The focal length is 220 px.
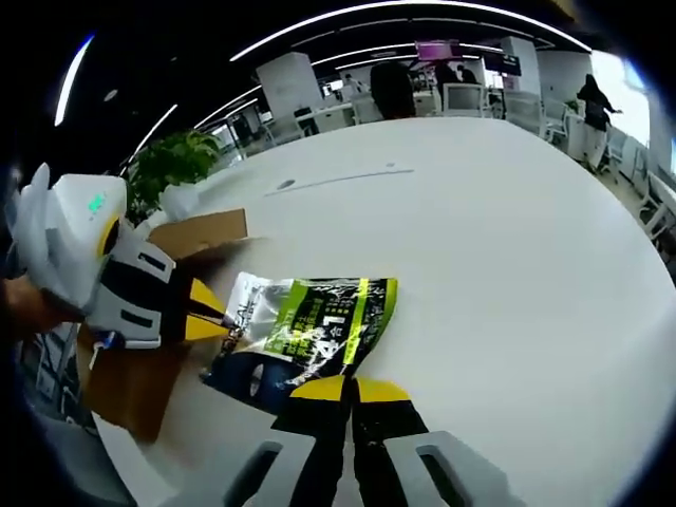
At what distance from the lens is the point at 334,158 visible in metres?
0.473

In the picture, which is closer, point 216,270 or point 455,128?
point 216,270

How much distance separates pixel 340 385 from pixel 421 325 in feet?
0.261

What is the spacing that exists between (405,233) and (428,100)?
2891 millimetres

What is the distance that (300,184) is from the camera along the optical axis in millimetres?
406

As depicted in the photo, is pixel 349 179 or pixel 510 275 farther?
pixel 349 179

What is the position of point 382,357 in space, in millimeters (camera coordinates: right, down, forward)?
(23, 57, 139)

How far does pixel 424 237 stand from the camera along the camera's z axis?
0.689 feet

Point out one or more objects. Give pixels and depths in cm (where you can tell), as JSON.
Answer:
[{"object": "packet", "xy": [306, 333], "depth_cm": 16.1}, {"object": "box", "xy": [137, 370]}]

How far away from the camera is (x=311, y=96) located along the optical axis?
3.968 m

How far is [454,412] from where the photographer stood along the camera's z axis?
10.0 centimetres

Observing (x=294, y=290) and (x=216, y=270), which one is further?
(x=216, y=270)

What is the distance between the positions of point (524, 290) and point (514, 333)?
4.1cm

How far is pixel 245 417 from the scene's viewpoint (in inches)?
4.92

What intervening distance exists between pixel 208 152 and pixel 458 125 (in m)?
0.794

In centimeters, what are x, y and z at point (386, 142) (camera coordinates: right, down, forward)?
(9.7, -32.8, 49.3)

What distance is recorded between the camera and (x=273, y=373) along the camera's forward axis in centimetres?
14.6

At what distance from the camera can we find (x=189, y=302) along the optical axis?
15.1 cm
